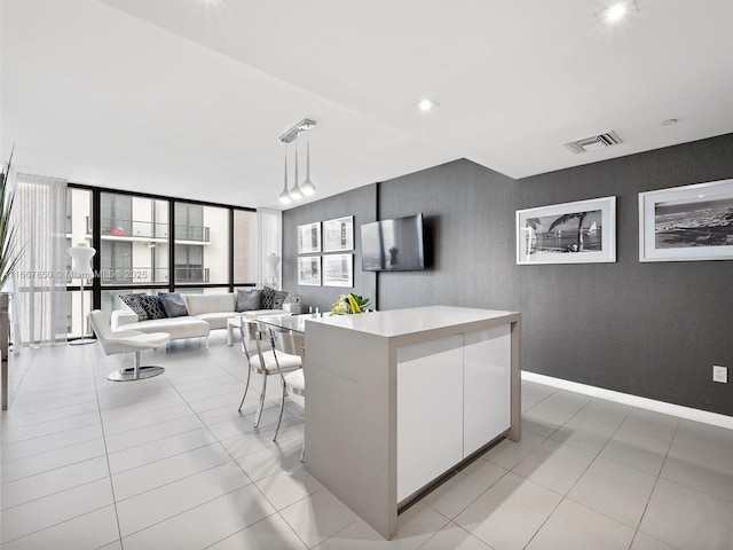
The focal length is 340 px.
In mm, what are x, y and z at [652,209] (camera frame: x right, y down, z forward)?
(2469, -569, 2936)

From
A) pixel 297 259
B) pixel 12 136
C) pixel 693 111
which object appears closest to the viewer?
pixel 693 111

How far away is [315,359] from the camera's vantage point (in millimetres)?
1859

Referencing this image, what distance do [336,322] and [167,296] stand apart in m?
4.99

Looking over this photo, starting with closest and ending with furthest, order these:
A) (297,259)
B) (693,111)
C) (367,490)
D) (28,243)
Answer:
(367,490) → (693,111) → (28,243) → (297,259)

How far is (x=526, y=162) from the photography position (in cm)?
328

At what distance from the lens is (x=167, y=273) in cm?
664

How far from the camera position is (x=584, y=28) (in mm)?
1567

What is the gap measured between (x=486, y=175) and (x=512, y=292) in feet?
4.68

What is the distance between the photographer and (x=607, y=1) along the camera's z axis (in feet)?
4.66

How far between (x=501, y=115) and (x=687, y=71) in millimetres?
965

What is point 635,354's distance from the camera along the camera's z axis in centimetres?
306

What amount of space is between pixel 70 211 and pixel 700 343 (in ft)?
27.8

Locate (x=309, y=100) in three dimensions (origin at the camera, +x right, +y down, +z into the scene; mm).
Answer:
(-470, -1449, 2818)

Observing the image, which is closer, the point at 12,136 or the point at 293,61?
the point at 293,61

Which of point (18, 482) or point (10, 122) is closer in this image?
point (18, 482)

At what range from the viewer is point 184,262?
6.85 m

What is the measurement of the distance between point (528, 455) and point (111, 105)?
4.23 metres

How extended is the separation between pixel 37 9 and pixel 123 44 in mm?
391

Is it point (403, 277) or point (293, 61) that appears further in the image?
point (403, 277)

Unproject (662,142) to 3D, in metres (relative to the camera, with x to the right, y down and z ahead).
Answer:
(2.43, -1.09, 2.79)

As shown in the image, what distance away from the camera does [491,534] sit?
1.51 metres

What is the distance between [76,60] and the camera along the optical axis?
231 cm
